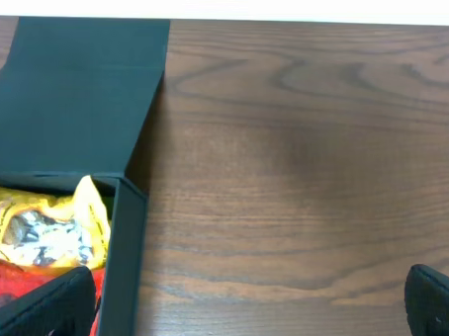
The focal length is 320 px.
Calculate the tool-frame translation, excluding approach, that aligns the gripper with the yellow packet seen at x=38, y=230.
187mm left / 94mm down.
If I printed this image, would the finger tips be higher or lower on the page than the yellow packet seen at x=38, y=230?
Lower.
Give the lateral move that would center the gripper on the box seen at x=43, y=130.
199mm left.
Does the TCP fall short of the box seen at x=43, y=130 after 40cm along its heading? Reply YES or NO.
NO.
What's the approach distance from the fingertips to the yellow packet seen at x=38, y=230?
165mm.
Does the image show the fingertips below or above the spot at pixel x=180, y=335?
Above.
